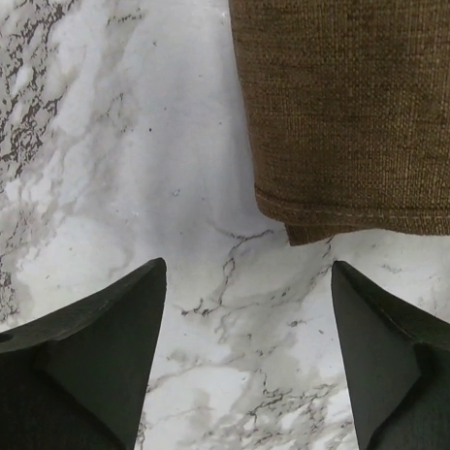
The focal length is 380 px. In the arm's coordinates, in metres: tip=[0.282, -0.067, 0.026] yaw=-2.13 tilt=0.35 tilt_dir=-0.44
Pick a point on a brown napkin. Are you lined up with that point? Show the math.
Brown napkin: pixel (396, 100)
Spot straight below the gripper: (250, 249)
Gap right in the picture ≈ 0.042 m
Gap up in the picture ≈ 0.069 m
Picture right, in the arm's axes = (cos(yaw), sin(yaw)) = (cos(-2.13), sin(-2.13)) = (-0.531, -0.848)
Picture up, in the arm's axes = (-sin(yaw), cos(yaw)) = (0.848, -0.531)
Move = gap right · picture right + gap up · picture up = 0.042 · (-0.531, -0.848) + 0.069 · (0.848, -0.531) = (0.036, -0.072) m
New position = tip + move = (0.282, -0.067) + (0.036, -0.072) = (0.318, -0.139) m
Distance to move = √(0.036² + (-0.072)²) = 0.080 m
Lined up (within 0.02 m)? 0.080 ≥ 0.02, so no
